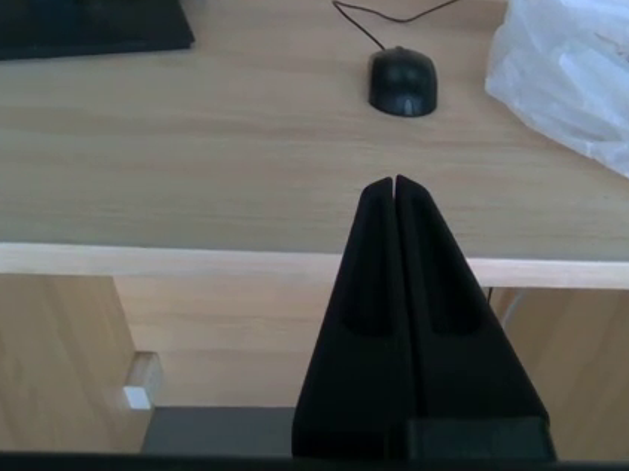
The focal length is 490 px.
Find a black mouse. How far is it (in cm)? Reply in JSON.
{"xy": [405, 85], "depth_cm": 34.5}
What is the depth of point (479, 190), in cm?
27.5
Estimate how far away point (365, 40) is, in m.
0.46
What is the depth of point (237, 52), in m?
0.42
